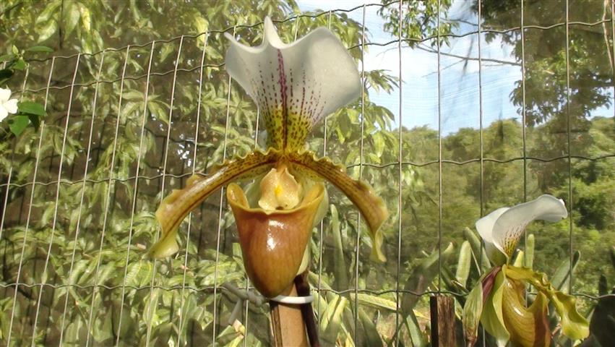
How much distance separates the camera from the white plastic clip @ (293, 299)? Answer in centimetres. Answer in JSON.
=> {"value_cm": 30.5}
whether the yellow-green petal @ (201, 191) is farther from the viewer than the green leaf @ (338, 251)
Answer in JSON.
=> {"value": false}
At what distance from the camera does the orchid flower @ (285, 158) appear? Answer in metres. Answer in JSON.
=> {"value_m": 0.344}
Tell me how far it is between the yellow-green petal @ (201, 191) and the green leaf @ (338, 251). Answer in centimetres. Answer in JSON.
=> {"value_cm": 18.9}
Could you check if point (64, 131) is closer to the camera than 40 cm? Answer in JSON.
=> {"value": false}
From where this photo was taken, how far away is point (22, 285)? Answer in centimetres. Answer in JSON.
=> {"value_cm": 59.9}
